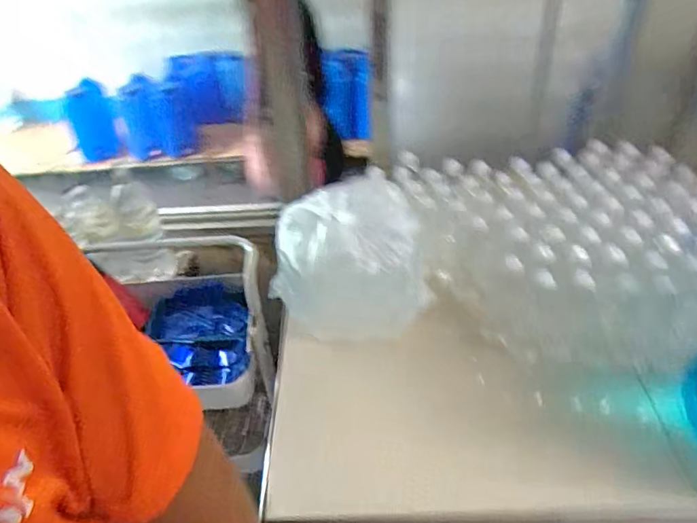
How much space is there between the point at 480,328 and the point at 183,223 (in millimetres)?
822

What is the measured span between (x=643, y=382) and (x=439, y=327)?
0.353 m

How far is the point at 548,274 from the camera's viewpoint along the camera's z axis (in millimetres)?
788

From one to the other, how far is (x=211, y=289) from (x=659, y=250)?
855mm

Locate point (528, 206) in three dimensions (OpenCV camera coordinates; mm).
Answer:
(327, -99, 902)

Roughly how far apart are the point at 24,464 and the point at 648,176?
109.0 cm

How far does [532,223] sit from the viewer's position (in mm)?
875

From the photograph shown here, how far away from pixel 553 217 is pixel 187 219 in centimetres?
90.1

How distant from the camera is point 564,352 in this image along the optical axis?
0.888m

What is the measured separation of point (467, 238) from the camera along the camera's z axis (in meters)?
0.843

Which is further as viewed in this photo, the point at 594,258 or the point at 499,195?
the point at 499,195

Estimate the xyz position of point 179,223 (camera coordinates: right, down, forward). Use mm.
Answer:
(-441, -98, 1299)

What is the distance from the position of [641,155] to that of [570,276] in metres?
0.417

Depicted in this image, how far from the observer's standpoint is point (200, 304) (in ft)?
3.545

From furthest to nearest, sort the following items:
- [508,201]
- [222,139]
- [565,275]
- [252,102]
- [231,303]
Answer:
[222,139]
[252,102]
[231,303]
[508,201]
[565,275]

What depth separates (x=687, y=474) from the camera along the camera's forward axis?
2.385 ft

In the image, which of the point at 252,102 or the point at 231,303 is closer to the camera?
the point at 231,303

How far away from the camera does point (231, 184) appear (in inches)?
113.62

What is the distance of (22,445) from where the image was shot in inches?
8.80

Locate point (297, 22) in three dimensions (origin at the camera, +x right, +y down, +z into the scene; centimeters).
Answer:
(-15.5, -72.0, 150.1)

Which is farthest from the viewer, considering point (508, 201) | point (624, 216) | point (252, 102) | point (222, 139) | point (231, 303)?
point (222, 139)

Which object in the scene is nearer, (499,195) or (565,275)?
(565,275)

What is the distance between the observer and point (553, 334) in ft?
2.872
